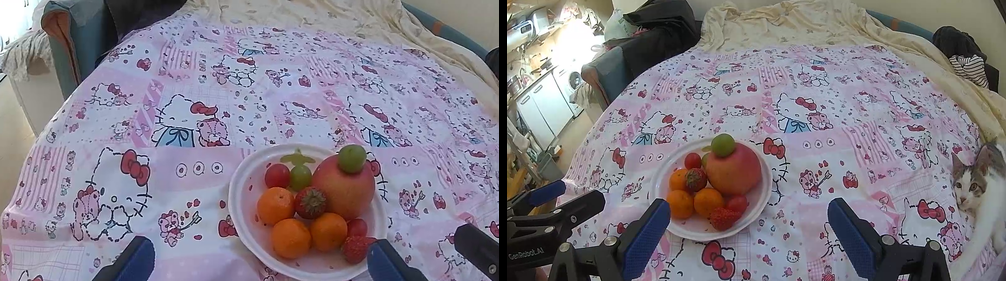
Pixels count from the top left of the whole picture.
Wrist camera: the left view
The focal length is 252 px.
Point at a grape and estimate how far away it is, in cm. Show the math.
Location: (353, 157)
Endpoints: (352, 144), (352, 174)
Size in the image = 174 - 144 = 30 px
Physical size: about 3.2 cm
Depth = focal length * physical size / size in the image = 252 * 3.2 / 30 = 26.9 cm
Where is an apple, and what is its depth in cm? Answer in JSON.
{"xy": [343, 191], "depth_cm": 25.9}
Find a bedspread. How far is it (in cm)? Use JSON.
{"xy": [194, 117], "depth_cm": 36.3}
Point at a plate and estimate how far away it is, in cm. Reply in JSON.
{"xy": [241, 199], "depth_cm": 28.4}
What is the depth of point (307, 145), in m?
0.349
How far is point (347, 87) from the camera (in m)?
0.492
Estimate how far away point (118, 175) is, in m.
0.269
